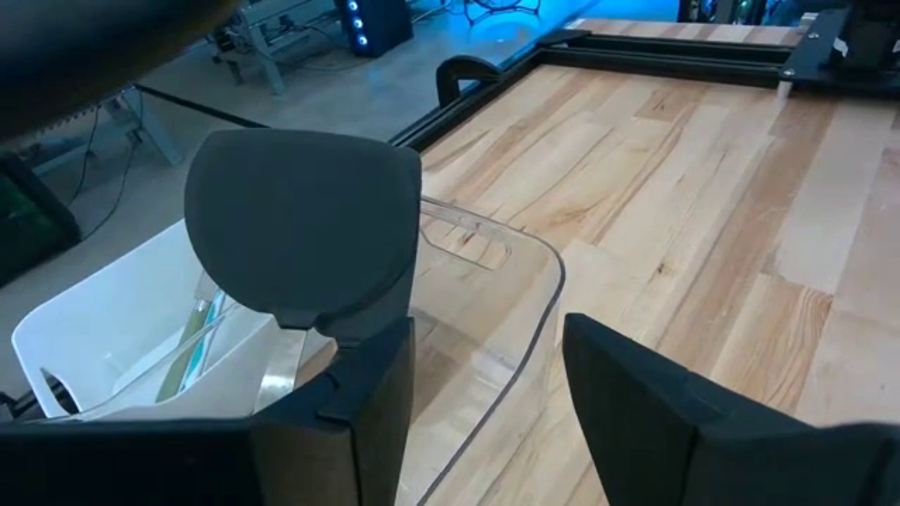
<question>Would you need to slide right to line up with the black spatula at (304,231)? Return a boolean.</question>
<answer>False</answer>
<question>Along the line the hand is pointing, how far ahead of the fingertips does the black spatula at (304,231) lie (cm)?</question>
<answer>14.9cm</answer>
